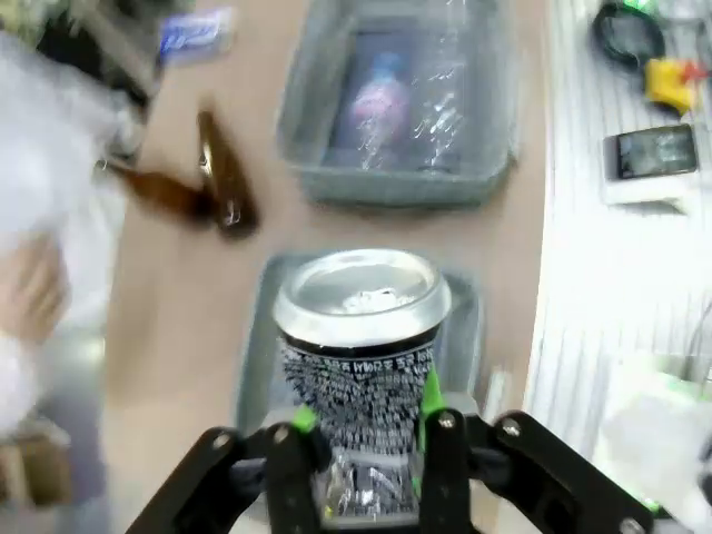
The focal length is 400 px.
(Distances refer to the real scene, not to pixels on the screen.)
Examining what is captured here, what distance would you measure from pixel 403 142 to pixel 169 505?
38.7cm

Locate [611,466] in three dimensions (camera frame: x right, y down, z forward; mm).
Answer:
(357, 271, 439)

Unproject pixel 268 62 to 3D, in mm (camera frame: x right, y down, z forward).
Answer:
(-127, -303, 519)

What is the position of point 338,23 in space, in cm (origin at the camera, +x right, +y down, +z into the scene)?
(-2.3, -32.5, 45.7)

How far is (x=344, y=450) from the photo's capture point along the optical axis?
0.377 ft

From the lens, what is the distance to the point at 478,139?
1.265ft

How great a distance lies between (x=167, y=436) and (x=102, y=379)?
0.154 meters

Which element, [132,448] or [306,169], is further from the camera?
[132,448]

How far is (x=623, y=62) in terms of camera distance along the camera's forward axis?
50.5 cm

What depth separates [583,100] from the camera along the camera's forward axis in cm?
53.3

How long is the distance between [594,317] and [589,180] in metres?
0.201

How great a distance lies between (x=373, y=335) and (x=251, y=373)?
1.114ft

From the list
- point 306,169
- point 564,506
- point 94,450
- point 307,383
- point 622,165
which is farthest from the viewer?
point 94,450

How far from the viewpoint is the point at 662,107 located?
487mm

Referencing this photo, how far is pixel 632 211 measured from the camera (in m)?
0.496

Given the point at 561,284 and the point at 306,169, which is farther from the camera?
the point at 561,284

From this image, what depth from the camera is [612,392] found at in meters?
0.473

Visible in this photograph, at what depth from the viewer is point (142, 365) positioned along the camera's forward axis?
1.698 ft

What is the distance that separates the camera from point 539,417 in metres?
0.507

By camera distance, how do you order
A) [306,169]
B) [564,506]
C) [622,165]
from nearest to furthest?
[564,506], [306,169], [622,165]

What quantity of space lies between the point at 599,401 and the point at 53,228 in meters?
0.853

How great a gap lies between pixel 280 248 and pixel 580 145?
0.464 m
